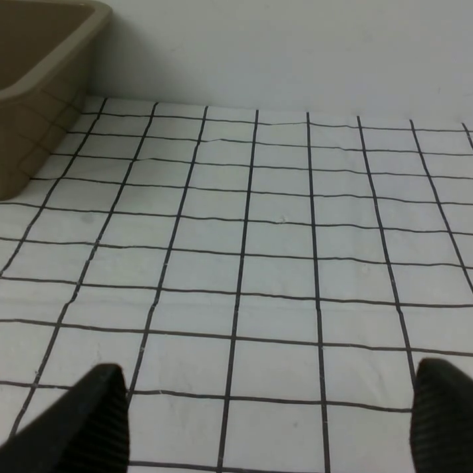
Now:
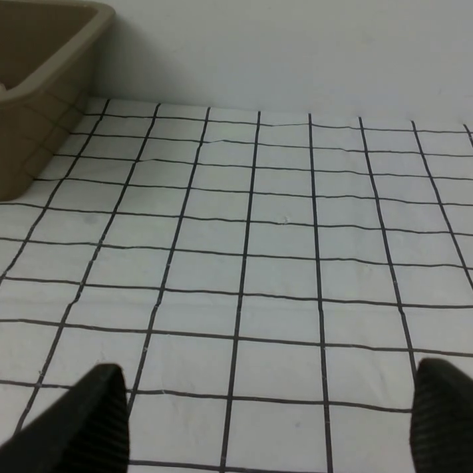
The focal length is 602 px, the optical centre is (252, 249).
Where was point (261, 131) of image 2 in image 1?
[258, 130]
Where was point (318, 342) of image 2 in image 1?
[316, 341]
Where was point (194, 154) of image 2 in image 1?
[192, 153]
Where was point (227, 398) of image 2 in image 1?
[224, 398]
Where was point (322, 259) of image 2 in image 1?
[320, 259]
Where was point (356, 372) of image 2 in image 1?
[354, 372]
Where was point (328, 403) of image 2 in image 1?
[326, 403]
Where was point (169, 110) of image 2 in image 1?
[166, 108]
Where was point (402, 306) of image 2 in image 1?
[400, 305]
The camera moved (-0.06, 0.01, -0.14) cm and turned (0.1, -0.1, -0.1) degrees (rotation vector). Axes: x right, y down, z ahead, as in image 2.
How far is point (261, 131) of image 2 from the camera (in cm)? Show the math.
Match in image 1: (258, 130)
Lens distortion: small
Without the rotation = (258, 130) rotated by (-0.1, 0.1, 0.1) degrees = (259, 131)
Shift in x = 259 − 261 = -2 px, too small to triangulate
Depth by eye ≈ 54.6 cm
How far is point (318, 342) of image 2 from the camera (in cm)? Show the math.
Match in image 1: (316, 341)
Lens distortion: small
Without the rotation = (316, 341) rotated by (-0.1, 0.1, 0.1) degrees = (317, 342)
Shift in x = 317 − 318 = -1 px, too small to triangulate
Depth by eye ≈ 33.0 cm
